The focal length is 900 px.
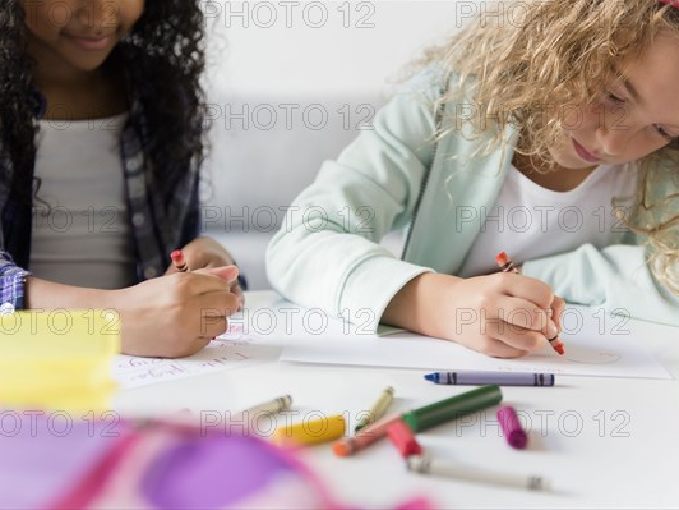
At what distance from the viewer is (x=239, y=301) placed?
0.89 meters

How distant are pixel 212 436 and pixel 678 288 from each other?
33.0 inches

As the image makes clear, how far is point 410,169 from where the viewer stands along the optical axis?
1.07 meters

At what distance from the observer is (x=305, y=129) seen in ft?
5.29

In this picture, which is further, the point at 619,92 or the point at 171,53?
the point at 171,53

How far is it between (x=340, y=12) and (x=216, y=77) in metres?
0.28

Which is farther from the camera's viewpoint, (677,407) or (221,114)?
(221,114)

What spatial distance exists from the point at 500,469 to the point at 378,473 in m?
0.08

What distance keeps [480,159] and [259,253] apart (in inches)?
22.4

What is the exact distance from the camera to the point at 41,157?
3.68 ft

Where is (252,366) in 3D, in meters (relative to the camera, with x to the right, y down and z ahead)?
(-0.07, 0.09, 0.73)

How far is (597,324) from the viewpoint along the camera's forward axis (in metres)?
0.92

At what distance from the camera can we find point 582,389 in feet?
2.31

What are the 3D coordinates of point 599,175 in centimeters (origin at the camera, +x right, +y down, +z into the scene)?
(33, -10, 115)

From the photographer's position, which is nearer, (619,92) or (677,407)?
(677,407)

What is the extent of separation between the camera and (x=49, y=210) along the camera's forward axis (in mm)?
1123

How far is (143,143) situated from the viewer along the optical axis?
118 cm

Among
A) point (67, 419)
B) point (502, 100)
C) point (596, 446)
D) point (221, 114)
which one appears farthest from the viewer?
point (221, 114)

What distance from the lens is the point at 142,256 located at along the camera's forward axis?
1175 mm

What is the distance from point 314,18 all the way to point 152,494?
1.64 meters

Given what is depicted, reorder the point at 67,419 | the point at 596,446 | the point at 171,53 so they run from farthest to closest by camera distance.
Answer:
the point at 171,53 > the point at 596,446 > the point at 67,419

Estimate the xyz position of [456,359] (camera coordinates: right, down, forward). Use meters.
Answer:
(0.10, 0.09, 0.77)

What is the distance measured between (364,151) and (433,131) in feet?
0.28
